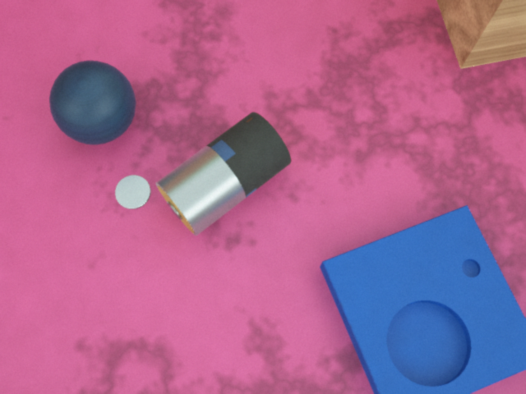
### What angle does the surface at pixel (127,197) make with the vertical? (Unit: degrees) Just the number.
90

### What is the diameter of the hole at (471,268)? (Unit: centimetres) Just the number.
1

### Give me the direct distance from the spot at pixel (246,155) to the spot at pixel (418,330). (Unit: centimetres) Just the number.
12

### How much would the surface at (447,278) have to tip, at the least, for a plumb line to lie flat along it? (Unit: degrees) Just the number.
90

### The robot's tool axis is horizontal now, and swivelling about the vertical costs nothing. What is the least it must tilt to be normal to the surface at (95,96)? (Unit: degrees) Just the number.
66

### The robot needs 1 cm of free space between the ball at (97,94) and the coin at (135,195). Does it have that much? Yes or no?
yes

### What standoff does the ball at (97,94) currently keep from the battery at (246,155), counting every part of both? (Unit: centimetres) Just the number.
3

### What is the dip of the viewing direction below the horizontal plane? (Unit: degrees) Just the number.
72

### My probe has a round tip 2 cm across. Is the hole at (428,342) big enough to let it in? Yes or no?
yes

